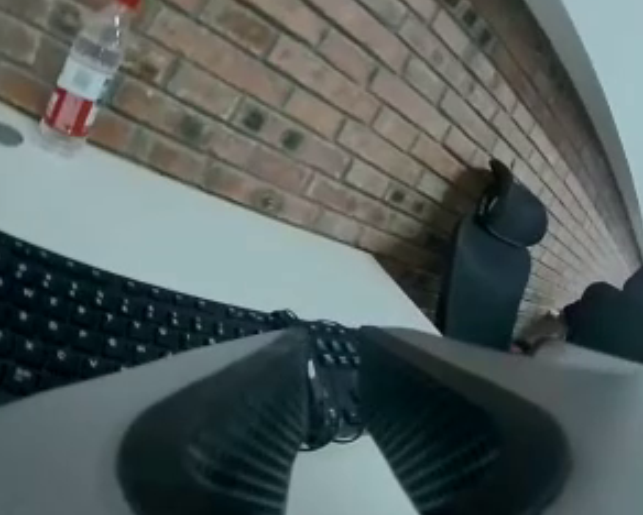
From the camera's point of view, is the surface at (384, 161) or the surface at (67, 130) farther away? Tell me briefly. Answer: Probably the surface at (384, 161).
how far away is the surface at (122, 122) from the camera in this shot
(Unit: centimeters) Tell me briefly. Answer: 44.6 cm, roughly.
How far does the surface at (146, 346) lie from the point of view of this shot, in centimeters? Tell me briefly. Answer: 22.9 cm from the camera.
